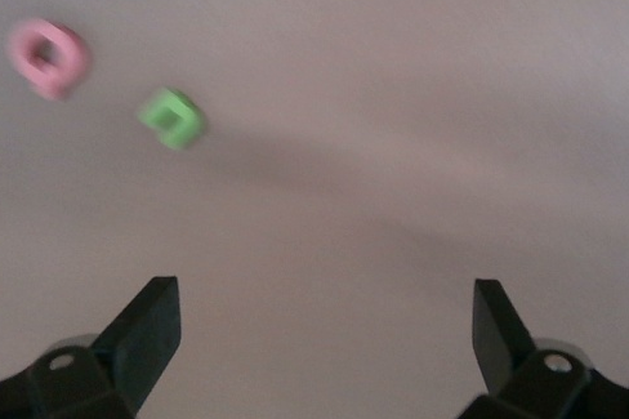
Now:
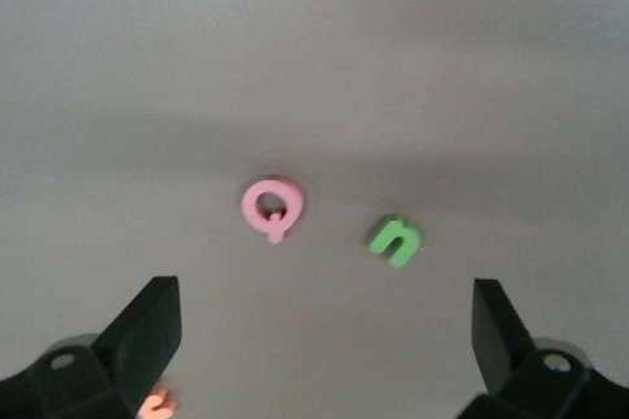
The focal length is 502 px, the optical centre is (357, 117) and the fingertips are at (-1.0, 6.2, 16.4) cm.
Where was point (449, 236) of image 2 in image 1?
[231, 127]
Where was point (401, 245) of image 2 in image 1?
[178, 124]
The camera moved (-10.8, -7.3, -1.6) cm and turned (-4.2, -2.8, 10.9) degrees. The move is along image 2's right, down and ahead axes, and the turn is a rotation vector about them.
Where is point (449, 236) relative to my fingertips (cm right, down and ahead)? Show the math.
Same point in image 1: (231, 127)
Lens distortion: small
Without the rotation = (231, 127) rotated by (4.2, 2.8, -10.9) degrees = (257, 112)
Parallax in x = 257 - 449 = -192 px
Pixels from centre = 257 - 357 = -100 px
Depth = (focal length * move right - pixels from centre * move ahead) / parallax = (502 * (-10.8) - (-100) * (-1.6)) / (-192) = (-5421.6 - 160) / (-192) = -5581.6 / (-192) = 29.1 cm
Right of the camera = (x - centre x) * depth / focal length = (449 - 357) * 29.1 / 502 = 5.3 cm
Down from the camera = (y - centre y) * depth / focal length = (236 - 117) * 29.1 / 502 = 6.9 cm
Offset = (right, down, depth) - fingertips = (5.3, 6.9, 29.1) - (-1.0, 6.2, 16.4) = (6.3, 0.7, 12.7) cm
Would the fingertips close on that exact spot? no
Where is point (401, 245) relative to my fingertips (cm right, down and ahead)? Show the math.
Same point in image 1: (178, 124)
Lens distortion: small
Without the rotation = (178, 124) rotated by (4.2, 2.8, -10.9) degrees = (206, 118)
Parallax in x = 206 - 401 = -195 px
Pixels from centre = 206 - 357 = -151 px
Depth = (focal length * move right - pixels from centre * move ahead) / parallax = (502 * (-10.8) - (-151) * (-1.6)) / (-195) = (-5421.6 - 241.6) / (-195) = -5663.2 / (-195) = 29.0 cm
Right of the camera = (x - centre x) * depth / focal length = (401 - 357) * 29.0 / 502 = 2.5 cm
Down from the camera = (y - centre y) * depth / focal length = (245 - 117) * 29.0 / 502 = 7.4 cm
Offset = (right, down, depth) - fingertips = (2.5, 7.4, 29.0) - (-1.0, 6.2, 16.4) = (3.5, 1.2, 12.6) cm
Would the fingertips close on that exact spot? no
